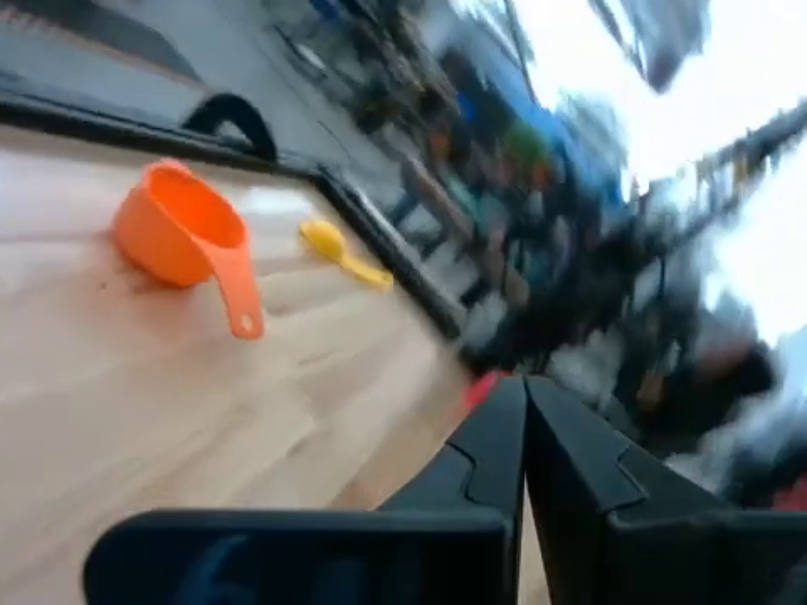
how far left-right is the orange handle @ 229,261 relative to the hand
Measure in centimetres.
Left by 17.6cm.

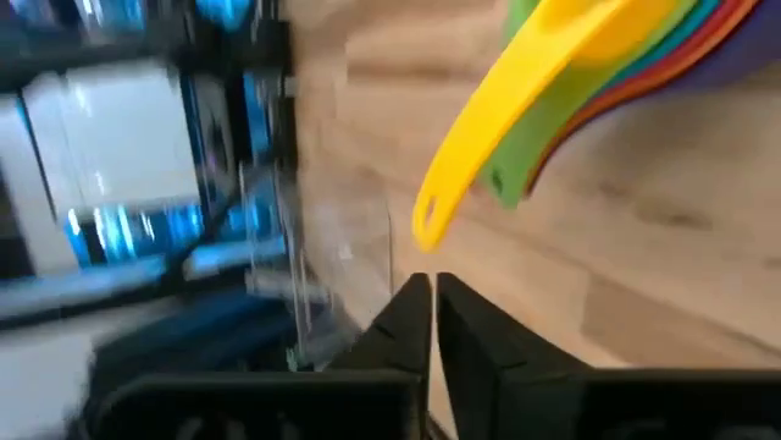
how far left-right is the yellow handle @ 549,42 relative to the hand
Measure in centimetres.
Right by 3.1cm.

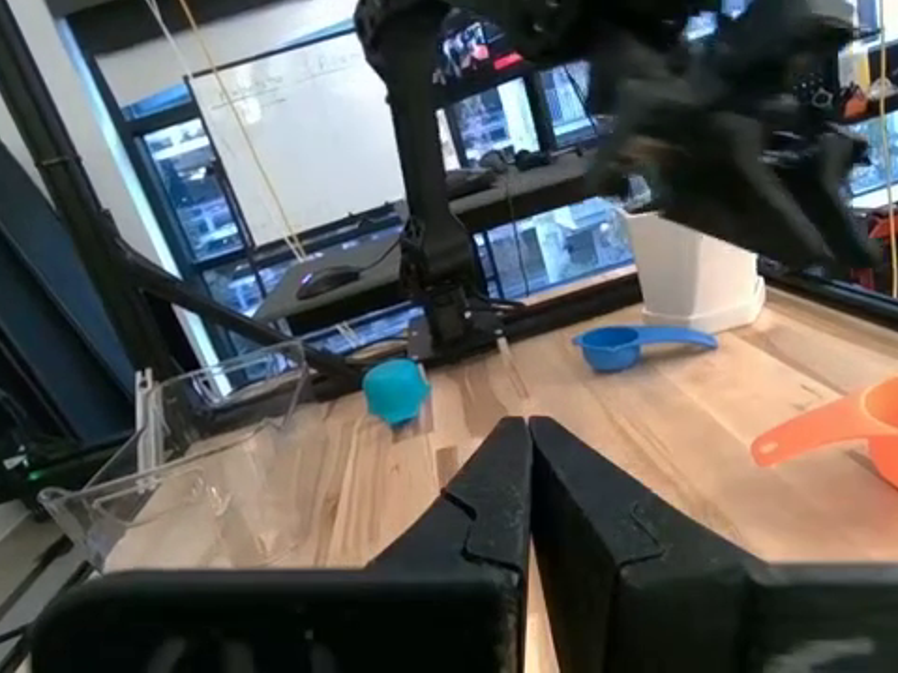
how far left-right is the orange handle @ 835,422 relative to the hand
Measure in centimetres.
Right by 19.7cm.

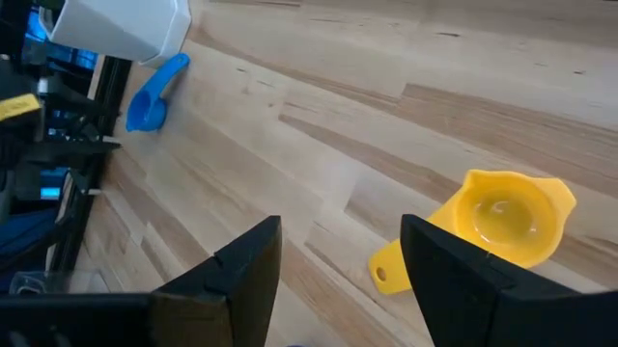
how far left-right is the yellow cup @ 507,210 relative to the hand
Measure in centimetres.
Right by 10.3cm.

